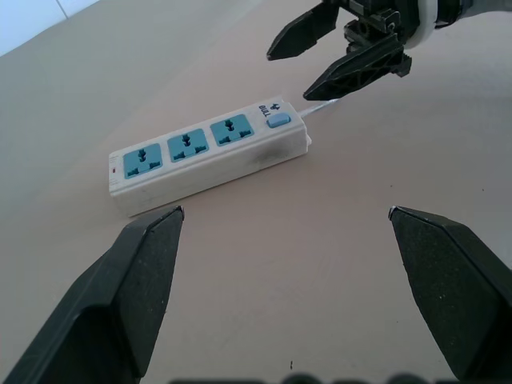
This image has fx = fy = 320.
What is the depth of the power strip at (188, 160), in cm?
27.3
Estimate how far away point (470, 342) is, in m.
0.07
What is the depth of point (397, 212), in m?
0.10
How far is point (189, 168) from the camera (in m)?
0.27
